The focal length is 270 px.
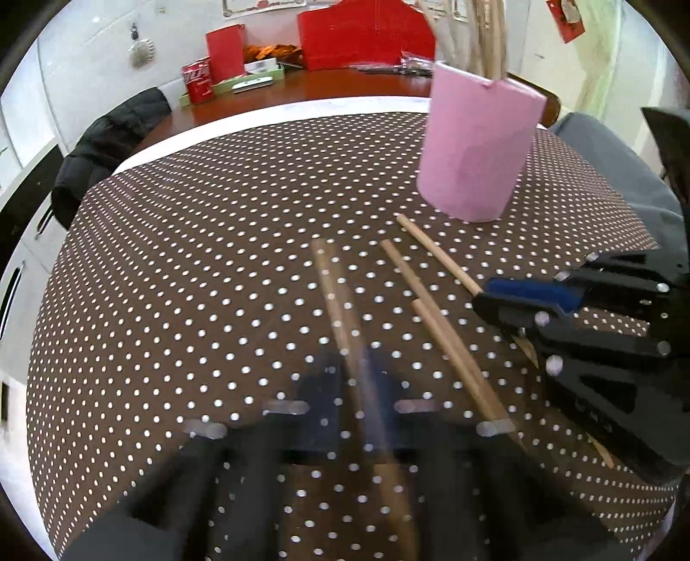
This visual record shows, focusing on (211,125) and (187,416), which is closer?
(187,416)

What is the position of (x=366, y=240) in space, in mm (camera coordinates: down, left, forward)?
(-32, -13, 171)

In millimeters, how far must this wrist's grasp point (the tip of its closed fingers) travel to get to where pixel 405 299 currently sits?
47

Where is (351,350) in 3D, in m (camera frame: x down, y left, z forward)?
(0.031, -0.003, 0.131)

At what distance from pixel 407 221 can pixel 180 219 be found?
18.6cm

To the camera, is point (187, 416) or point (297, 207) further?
point (297, 207)

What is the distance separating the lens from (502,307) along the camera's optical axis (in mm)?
119

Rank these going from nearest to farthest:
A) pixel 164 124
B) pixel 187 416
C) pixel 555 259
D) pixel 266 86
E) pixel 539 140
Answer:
pixel 187 416, pixel 555 259, pixel 539 140, pixel 164 124, pixel 266 86

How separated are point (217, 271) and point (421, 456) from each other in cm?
15.5

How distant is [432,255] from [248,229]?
0.129 meters

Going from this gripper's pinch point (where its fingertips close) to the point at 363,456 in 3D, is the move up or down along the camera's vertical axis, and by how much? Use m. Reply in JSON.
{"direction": "down", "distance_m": 0.041}

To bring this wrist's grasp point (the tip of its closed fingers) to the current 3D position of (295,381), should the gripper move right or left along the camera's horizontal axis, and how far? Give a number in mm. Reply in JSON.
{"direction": "left", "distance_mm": 25}

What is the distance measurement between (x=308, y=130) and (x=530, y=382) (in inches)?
12.56

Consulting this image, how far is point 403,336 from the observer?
135 millimetres

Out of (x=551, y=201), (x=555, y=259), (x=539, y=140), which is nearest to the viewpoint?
(x=555, y=259)

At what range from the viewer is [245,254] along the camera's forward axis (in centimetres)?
16.6

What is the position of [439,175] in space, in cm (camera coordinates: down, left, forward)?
(-8.3, -6.8, 17.2)

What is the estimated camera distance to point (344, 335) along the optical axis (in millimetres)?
136

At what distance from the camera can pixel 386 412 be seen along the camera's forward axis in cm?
8.0

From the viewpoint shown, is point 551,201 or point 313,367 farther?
point 551,201

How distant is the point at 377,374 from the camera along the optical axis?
0.105 meters

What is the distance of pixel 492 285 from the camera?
0.453ft

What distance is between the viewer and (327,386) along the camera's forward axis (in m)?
0.095

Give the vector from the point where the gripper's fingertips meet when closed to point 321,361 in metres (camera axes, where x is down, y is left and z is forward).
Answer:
(0.001, 0.012, -0.003)

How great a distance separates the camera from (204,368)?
12.4 centimetres

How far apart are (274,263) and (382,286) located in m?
0.068

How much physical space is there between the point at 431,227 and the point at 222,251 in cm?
14.7
